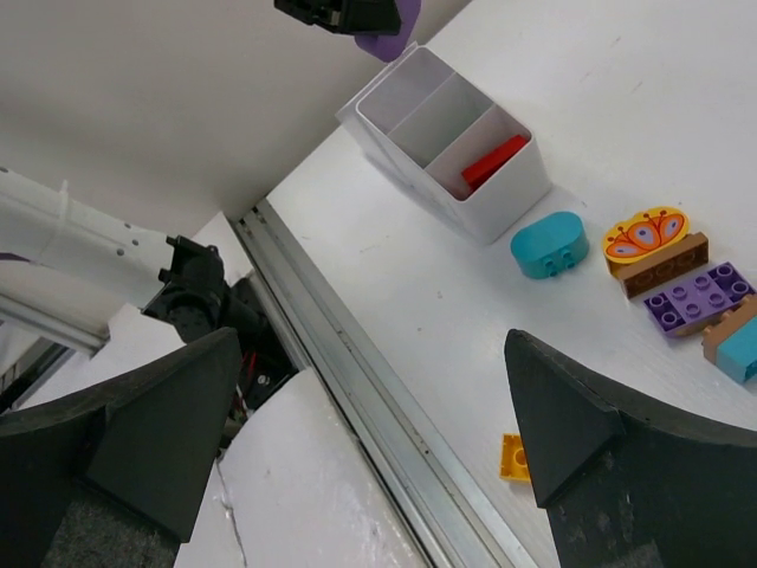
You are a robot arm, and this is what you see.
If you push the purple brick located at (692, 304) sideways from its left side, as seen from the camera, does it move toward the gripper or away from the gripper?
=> away from the gripper
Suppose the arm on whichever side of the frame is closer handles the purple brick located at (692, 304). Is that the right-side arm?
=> yes
